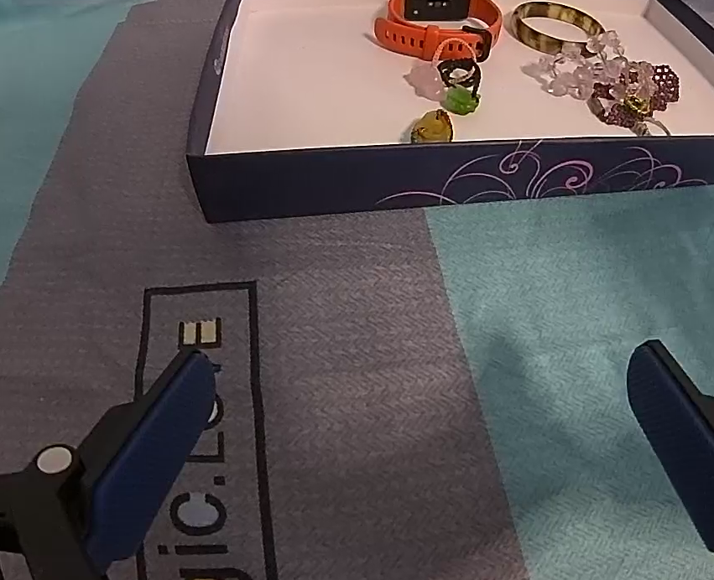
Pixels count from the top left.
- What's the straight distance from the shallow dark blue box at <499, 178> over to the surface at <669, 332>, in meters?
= 0.085
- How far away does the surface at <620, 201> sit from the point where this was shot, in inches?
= 7.6
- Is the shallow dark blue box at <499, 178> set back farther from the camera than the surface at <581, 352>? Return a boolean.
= True
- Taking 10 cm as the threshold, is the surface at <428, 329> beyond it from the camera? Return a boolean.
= True
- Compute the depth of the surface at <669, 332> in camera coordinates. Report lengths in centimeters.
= 15.6
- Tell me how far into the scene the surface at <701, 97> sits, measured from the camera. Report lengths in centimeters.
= 24.2
